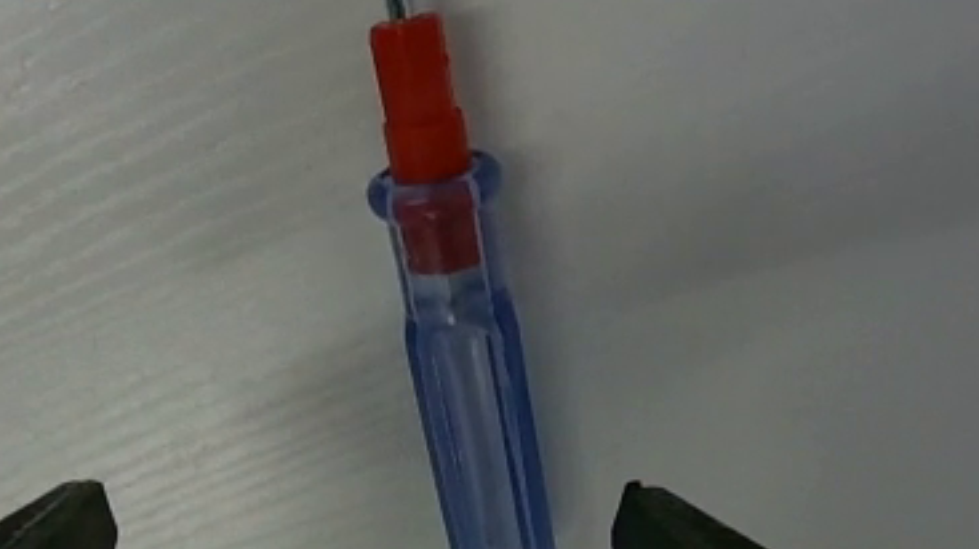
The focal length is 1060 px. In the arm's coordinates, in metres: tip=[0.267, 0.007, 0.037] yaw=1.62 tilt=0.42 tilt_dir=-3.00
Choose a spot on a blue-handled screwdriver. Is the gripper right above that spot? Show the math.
Blue-handled screwdriver: pixel (473, 419)
Going straight down, the gripper lands at: (368, 389)
Offset right in the picture ≈ 0.017 m
Offset up in the picture ≈ 0.001 m
Picture right, in the arm's axes = (cos(yaw), sin(yaw)) = (cos(1.62), sin(1.62)) = (-0.049, 0.999)
Picture up, in the arm's axes = (-sin(yaw), cos(yaw)) = (-0.999, -0.049)
Move = offset right × picture right + offset up × picture up = 0.017 × (-0.049, 0.999) + 0.001 × (-0.999, -0.049) = (-0.002, 0.017) m
Target = tip + move = (0.267, 0.007) + (-0.002, 0.017) = (0.265, 0.024) m
Length of the move = √((-0.002)² + 0.017²) = 0.017 m
Lined up (within 0.02 m)? 0.017 < 0.02, so yes
